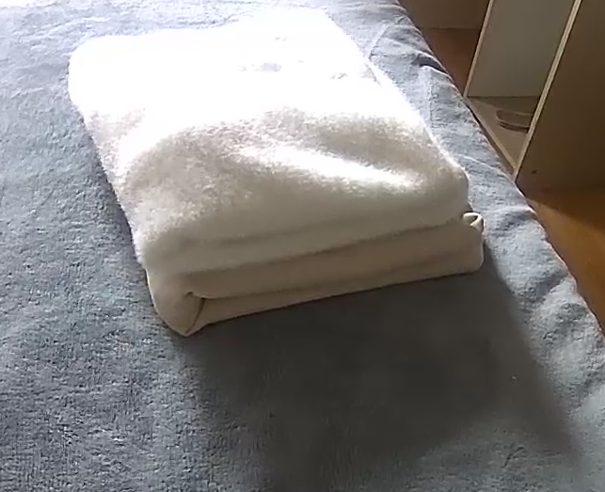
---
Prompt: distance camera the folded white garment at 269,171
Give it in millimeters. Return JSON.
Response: {"result_mm": 441}

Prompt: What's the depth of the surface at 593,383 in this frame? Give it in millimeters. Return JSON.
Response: {"result_mm": 480}

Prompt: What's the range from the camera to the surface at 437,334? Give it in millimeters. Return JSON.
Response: {"result_mm": 490}

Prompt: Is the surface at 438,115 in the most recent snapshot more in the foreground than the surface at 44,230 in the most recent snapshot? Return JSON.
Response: {"result": false}

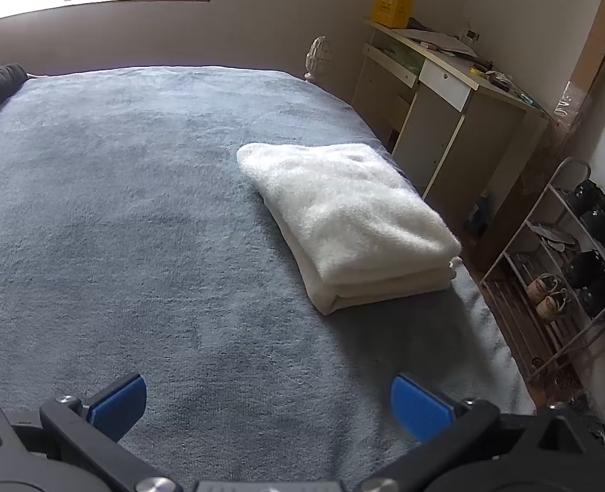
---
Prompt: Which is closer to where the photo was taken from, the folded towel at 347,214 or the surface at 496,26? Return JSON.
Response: {"result": "folded towel at 347,214"}

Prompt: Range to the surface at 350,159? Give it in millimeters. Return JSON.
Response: {"result_mm": 585}

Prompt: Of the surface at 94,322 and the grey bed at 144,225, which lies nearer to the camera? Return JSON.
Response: {"result": "surface at 94,322"}

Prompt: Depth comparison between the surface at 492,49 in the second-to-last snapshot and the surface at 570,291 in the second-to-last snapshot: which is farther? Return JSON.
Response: {"result": "surface at 492,49 in the second-to-last snapshot"}

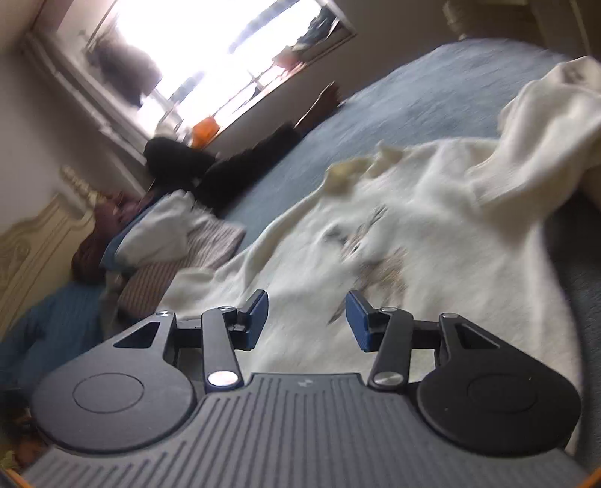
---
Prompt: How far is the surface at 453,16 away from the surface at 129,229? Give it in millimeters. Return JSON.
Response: {"result_mm": 1275}

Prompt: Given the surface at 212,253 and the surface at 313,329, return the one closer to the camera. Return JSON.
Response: {"result": "surface at 313,329"}

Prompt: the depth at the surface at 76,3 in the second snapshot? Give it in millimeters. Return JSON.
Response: {"result_mm": 1202}

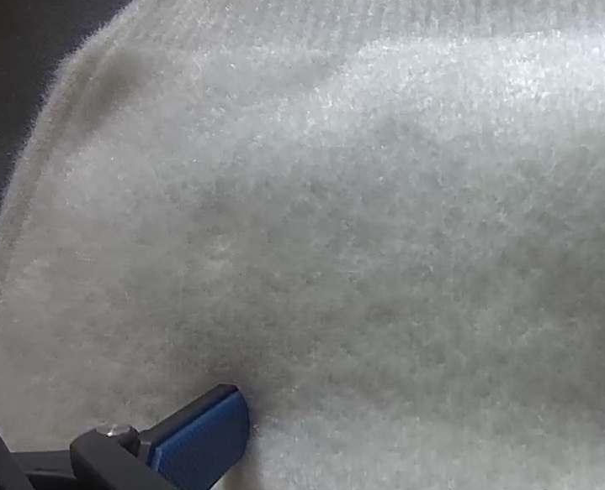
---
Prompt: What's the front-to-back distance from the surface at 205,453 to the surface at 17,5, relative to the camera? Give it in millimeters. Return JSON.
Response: {"result_mm": 175}

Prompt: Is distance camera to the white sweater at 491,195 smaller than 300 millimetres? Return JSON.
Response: {"result": true}

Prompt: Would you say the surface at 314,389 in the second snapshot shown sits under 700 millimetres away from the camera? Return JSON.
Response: {"result": true}

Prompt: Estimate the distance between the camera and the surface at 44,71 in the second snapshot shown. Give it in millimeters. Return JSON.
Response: {"result_mm": 1350}

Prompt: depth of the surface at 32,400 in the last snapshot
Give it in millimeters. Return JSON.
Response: {"result_mm": 164}

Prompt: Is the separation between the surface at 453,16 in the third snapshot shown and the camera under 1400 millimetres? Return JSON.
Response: {"result": true}

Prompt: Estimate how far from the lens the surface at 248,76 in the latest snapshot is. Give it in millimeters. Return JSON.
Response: {"result_mm": 191}

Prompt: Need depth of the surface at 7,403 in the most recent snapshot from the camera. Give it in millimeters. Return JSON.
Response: {"result_mm": 165}

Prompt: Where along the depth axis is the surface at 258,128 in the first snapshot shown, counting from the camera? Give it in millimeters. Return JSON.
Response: {"result_mm": 463}

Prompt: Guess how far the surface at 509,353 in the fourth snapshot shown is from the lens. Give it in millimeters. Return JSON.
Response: {"result_mm": 137}

